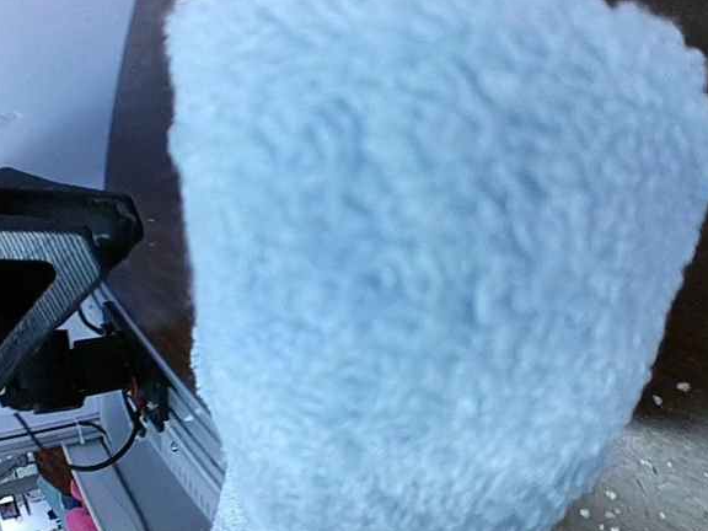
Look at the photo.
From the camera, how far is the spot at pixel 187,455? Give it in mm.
About 344 mm.

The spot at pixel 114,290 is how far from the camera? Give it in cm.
About 46.8 cm.

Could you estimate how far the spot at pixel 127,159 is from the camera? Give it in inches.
About 16.3 in.

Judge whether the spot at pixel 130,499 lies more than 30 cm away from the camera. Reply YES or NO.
YES.

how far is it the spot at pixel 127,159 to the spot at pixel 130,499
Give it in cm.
About 51.9 cm.

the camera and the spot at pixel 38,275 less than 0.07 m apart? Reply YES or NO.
NO.

